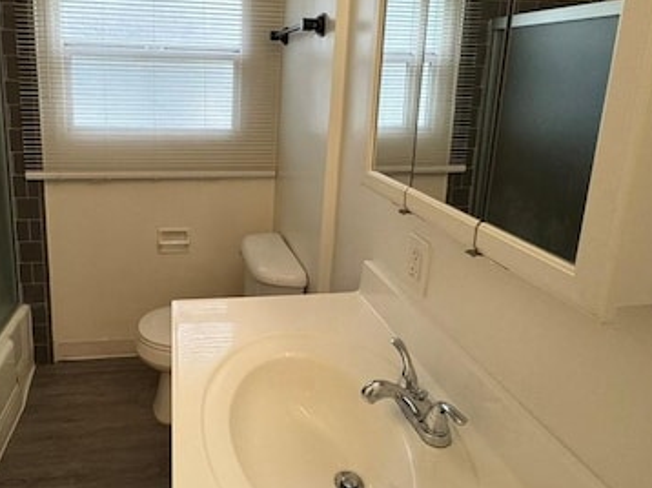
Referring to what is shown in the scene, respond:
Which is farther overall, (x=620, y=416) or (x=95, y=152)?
(x=95, y=152)

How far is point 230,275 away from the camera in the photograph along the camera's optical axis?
2449 mm

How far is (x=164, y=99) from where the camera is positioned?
2016 millimetres

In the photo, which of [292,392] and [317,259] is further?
[317,259]

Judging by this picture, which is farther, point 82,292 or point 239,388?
point 82,292

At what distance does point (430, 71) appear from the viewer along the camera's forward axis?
1.03 m

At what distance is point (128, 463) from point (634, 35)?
2.00m

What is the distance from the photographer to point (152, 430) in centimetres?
201

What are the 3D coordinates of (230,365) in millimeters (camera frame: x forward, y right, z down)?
(1059, -219, 258)

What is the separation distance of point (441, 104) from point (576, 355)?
52cm

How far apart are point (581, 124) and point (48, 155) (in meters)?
2.05

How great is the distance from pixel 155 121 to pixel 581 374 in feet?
6.11

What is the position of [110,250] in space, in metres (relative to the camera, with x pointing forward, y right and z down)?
(2.19, -1.07, 0.03)

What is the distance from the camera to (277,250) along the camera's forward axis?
208 cm

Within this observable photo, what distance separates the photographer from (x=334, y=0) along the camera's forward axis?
1438 mm

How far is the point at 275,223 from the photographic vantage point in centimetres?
236

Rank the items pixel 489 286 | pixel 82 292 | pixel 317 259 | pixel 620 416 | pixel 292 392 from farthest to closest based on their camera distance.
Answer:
pixel 82 292
pixel 317 259
pixel 292 392
pixel 489 286
pixel 620 416

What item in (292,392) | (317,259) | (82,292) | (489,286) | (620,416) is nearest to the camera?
(620,416)

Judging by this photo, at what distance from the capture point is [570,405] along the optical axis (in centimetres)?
80

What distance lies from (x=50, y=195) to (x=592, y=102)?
2122 millimetres

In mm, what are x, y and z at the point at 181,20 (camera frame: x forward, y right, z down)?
(1924, -656, -1007)

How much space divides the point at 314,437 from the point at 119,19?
5.90ft

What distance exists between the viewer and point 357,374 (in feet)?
3.70
